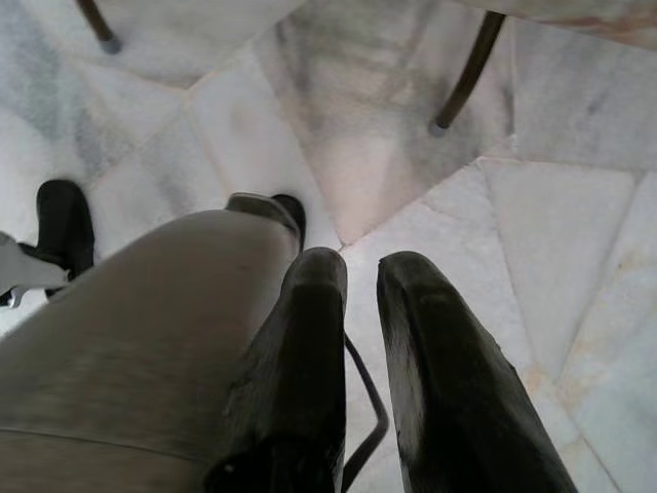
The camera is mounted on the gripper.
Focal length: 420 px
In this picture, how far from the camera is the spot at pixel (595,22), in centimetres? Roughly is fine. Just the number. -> 31
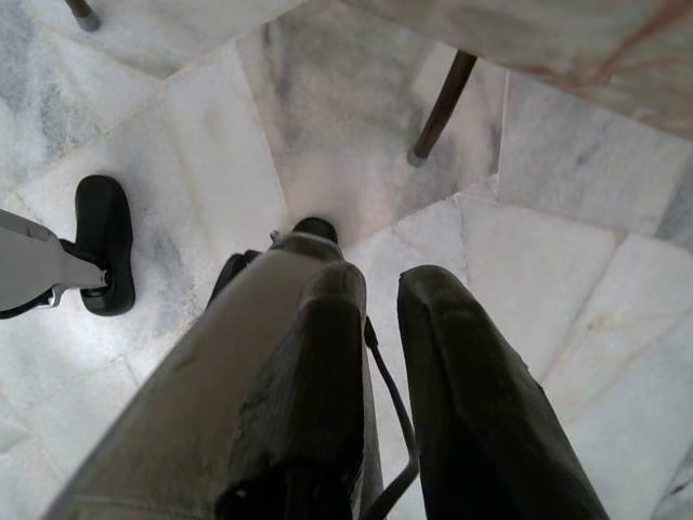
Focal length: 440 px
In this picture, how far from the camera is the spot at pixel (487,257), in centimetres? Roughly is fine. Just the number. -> 65
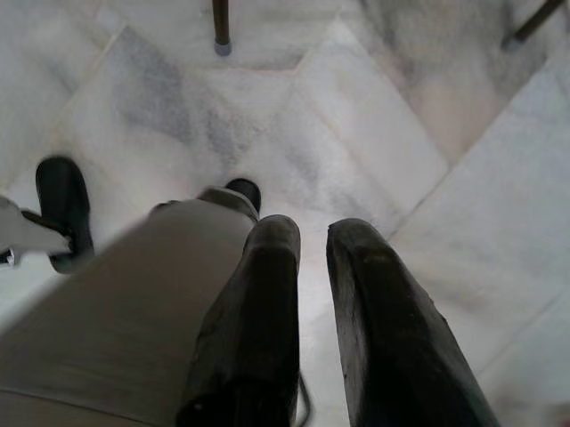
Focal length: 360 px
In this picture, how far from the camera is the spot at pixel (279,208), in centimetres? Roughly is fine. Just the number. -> 63
